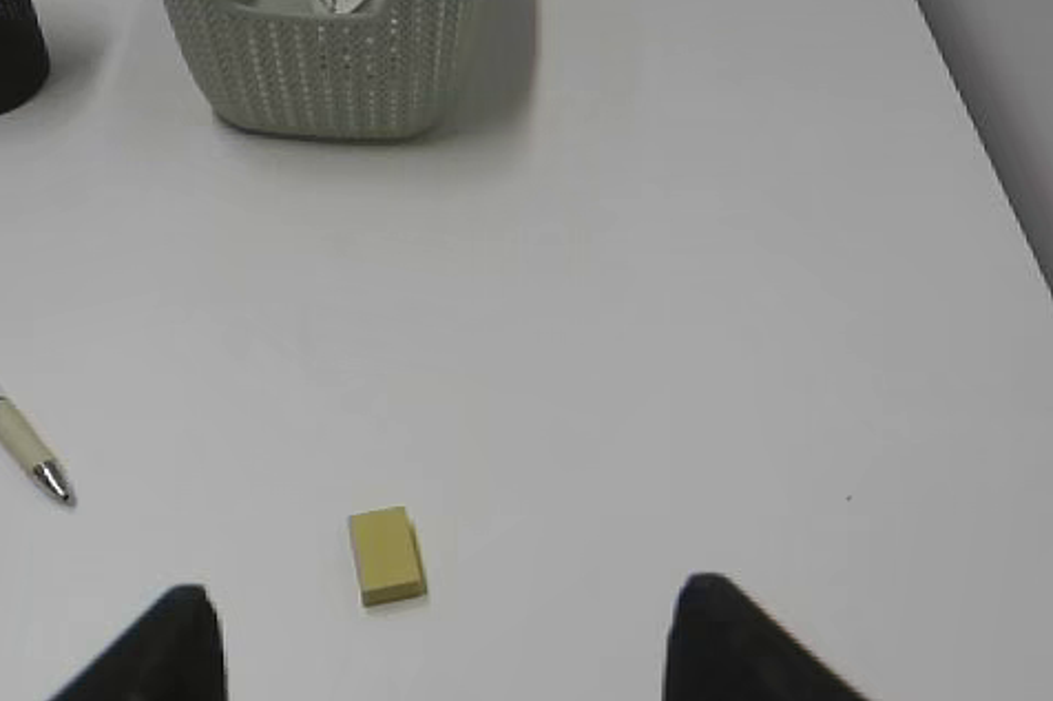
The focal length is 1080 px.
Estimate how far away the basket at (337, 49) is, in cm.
49.2
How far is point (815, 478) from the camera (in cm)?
41.1
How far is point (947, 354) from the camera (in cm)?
45.0
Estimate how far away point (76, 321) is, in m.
0.453
